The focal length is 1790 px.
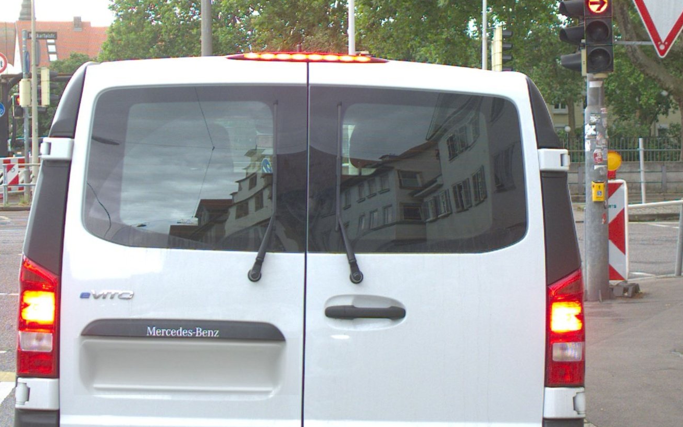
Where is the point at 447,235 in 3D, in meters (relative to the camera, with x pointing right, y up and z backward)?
(0.32, -0.07, -5.48)

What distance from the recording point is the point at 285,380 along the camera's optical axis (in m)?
5.45

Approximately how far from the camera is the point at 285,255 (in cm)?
545

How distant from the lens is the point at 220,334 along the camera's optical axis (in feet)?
17.8

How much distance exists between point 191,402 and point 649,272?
57.8 feet

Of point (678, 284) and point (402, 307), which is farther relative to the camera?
point (678, 284)

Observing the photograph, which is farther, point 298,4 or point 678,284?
point 298,4

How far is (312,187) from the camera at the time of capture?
5.37m

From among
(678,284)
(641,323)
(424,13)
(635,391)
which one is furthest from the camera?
(424,13)

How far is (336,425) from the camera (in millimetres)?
5488

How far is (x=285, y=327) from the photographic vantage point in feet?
17.9

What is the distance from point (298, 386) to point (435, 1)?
148ft

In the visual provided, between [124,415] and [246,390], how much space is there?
0.38 m

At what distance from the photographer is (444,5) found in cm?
4996

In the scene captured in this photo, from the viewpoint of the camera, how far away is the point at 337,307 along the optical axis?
5.43 metres

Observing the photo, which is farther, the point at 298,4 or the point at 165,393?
the point at 298,4

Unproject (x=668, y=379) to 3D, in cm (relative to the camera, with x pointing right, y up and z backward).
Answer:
(216, -109, -1190)

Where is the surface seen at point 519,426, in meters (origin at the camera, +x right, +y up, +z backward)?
(0.55, -0.65, -5.54)

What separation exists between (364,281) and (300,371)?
34cm

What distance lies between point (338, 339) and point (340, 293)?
139mm

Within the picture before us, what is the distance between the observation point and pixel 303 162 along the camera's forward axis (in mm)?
5512

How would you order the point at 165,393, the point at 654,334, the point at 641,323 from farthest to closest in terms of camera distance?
1. the point at 641,323
2. the point at 654,334
3. the point at 165,393

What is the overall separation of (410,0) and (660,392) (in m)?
39.7
